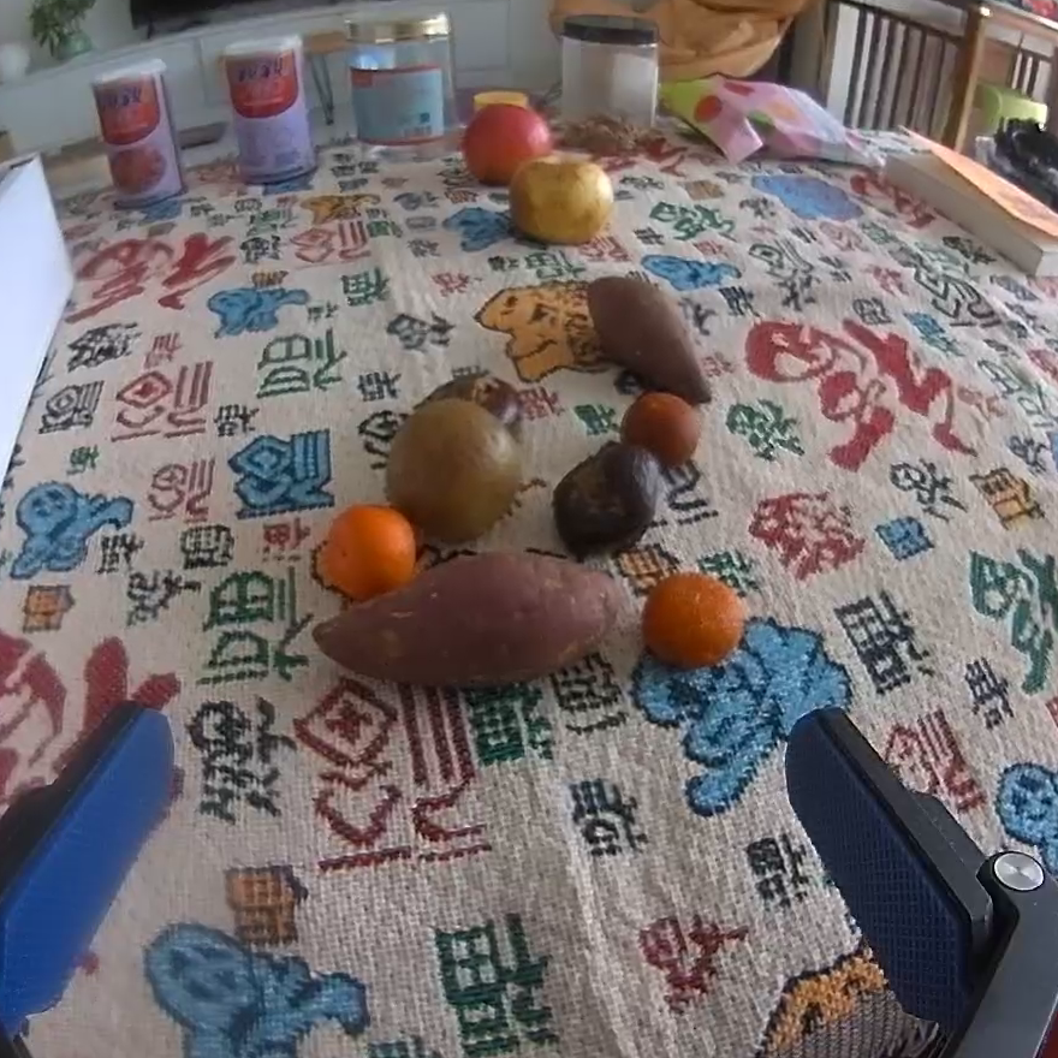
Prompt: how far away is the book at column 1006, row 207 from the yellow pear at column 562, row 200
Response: 397 mm.

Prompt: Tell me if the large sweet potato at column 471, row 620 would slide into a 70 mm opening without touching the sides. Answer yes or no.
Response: Yes.

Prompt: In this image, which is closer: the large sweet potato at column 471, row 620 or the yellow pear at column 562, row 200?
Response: The large sweet potato.

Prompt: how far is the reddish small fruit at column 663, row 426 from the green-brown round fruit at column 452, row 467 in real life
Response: 91 mm.

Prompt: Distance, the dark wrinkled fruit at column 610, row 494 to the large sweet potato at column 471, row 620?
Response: 73 mm.

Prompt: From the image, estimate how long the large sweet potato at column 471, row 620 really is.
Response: 96 mm.

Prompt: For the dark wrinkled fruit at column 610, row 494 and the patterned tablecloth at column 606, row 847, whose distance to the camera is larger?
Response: The dark wrinkled fruit.

